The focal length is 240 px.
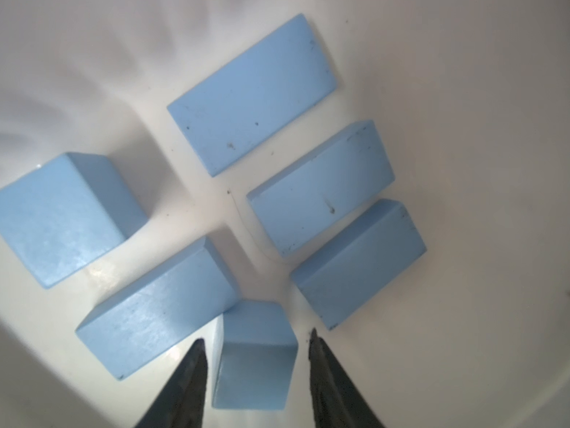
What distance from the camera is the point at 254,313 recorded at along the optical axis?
10.9 centimetres

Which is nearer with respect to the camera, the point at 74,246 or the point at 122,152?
the point at 74,246

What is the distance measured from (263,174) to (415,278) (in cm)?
10.6

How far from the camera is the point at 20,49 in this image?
0.255 ft

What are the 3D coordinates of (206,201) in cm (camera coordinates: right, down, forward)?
(-3.6, -0.5, 10.7)

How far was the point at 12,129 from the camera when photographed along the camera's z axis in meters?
0.078

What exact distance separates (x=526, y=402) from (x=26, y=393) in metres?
0.312

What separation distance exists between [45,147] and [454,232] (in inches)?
7.97

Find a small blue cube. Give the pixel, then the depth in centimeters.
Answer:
(256, 365), 8.9 centimeters

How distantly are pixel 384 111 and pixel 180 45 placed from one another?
94 millimetres

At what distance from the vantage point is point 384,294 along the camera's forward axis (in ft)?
0.482

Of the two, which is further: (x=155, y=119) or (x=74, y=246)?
(x=155, y=119)

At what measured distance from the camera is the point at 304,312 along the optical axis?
13.1 centimetres

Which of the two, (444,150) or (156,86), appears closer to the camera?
(156,86)

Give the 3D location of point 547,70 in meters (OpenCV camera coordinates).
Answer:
(0.140, -0.072, 0.147)

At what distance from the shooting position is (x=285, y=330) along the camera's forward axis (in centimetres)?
10.1

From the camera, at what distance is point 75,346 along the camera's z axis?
103 mm

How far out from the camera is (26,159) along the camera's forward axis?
83 mm
